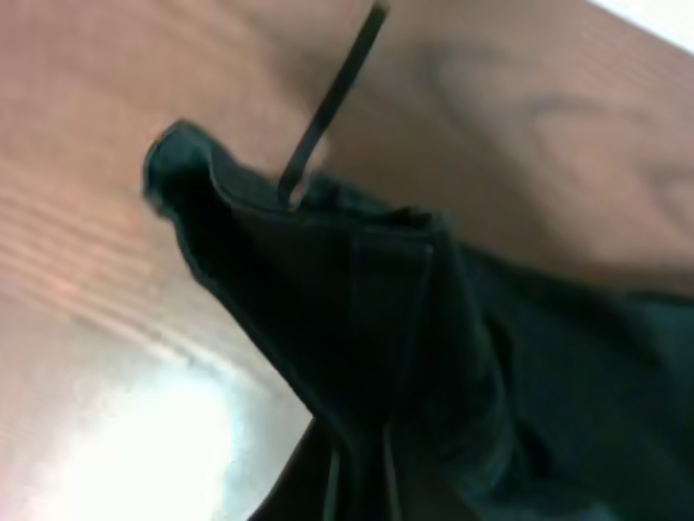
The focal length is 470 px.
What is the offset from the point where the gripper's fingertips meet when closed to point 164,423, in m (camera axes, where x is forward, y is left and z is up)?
(0.216, 0.121, -0.074)

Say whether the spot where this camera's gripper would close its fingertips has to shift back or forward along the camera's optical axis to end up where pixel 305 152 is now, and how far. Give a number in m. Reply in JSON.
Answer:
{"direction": "forward", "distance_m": 0.224}

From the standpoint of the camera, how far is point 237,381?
0.316m

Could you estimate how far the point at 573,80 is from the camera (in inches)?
13.29

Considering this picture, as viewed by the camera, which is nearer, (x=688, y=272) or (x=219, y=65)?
(x=219, y=65)

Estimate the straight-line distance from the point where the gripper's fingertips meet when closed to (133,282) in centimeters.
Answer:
25.6

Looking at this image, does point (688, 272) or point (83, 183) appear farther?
point (688, 272)

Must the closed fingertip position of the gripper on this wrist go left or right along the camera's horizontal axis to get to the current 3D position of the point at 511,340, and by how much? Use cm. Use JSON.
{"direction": "right", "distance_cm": 11.4}

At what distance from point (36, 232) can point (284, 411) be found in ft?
0.653

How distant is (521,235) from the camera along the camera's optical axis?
1.100 ft

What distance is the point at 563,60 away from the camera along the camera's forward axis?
0.337 m

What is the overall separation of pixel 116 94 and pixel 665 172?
39.3 cm

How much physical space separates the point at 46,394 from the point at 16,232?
0.349 ft

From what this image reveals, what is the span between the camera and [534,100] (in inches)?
13.18

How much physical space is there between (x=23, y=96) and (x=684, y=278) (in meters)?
0.480

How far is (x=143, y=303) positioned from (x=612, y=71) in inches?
14.55

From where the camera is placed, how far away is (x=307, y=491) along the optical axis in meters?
0.061

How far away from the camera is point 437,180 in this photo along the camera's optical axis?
329 mm

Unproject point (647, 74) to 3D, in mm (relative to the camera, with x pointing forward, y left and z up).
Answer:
(343, -223, 138)

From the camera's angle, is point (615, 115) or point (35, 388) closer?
point (35, 388)

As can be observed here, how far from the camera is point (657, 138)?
1.131ft

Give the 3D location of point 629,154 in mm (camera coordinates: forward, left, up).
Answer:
(343, -209, 79)

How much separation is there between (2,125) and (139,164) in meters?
0.088

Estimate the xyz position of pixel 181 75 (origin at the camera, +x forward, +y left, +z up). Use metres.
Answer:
(0.311, 0.110, 0.122)

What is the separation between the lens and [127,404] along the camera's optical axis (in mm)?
309
